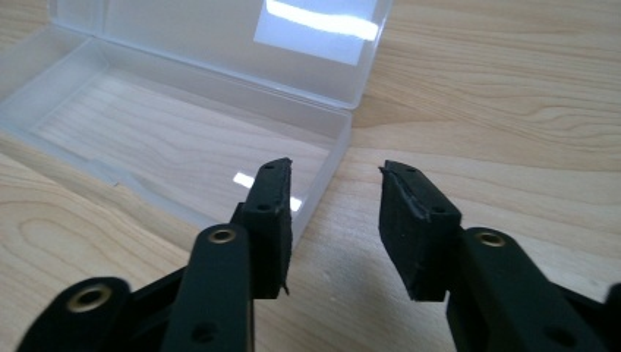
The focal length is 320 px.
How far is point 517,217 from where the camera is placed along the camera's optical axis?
0.426 feet

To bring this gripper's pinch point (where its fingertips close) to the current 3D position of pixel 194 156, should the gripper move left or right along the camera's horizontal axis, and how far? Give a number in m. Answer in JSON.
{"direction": "left", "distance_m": 0.067}

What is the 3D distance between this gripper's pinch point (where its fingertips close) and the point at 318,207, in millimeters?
29

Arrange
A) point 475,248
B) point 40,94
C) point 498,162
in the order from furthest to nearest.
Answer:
1. point 40,94
2. point 498,162
3. point 475,248

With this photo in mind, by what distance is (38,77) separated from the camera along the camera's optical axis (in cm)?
20.0

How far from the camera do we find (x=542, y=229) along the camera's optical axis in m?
0.127

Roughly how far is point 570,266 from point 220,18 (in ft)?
0.636

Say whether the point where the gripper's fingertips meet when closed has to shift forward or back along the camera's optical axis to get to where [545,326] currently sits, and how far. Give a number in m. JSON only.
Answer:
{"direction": "back", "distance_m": 0.065}

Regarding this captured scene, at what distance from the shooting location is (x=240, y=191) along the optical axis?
147mm

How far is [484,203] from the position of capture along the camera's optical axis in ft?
0.442

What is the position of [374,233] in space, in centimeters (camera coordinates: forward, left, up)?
(13.1, -2.6, -2.4)

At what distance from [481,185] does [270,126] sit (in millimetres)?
104

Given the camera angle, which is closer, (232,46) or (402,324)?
(402,324)

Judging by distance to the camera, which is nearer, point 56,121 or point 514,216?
point 514,216

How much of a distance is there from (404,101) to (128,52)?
0.166 m

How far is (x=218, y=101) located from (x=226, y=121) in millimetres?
16

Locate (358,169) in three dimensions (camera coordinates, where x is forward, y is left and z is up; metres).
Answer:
(0.148, -0.022, 0.003)

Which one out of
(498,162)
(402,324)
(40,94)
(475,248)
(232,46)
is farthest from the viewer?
(40,94)

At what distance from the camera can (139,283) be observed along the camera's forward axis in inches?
4.90

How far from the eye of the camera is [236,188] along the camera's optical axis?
0.148 meters

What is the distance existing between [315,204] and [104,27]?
17.3 centimetres

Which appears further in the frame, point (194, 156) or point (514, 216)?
point (194, 156)

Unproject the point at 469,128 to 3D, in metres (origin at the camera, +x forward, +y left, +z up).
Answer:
(0.156, -0.079, 0.023)

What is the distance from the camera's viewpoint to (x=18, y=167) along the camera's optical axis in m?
0.164

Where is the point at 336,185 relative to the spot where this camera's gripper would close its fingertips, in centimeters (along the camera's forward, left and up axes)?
(3.2, -0.3, 0.2)

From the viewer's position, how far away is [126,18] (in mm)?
187

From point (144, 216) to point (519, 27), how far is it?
238 millimetres
